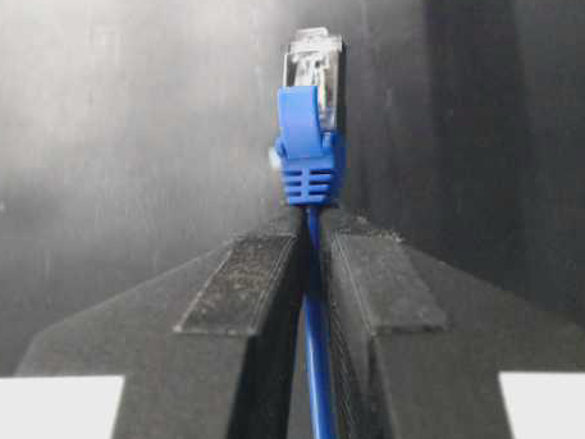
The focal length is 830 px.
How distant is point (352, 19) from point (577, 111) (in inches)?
2.79

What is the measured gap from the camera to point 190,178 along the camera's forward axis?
0.24 meters

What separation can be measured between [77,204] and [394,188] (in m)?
0.09

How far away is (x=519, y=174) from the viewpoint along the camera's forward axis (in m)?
0.23

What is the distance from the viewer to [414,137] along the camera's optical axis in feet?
0.78

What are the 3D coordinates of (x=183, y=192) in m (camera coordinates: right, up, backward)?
(-0.032, 0.008, -0.244)

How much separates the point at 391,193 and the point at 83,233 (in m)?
0.09

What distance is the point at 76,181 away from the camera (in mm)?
250

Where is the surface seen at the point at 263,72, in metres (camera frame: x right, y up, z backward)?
(-0.009, 0.044, -0.249)

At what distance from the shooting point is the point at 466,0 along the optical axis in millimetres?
245

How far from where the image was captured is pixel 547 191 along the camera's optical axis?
22.9 cm

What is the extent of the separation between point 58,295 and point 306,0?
0.12 metres

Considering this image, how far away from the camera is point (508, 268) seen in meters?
0.23

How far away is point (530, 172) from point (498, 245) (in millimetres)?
23

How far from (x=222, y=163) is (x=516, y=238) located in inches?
3.41

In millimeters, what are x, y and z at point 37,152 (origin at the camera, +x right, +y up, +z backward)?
(-77, 20, -254)

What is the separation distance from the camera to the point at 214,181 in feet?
0.80

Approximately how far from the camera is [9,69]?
0.860ft
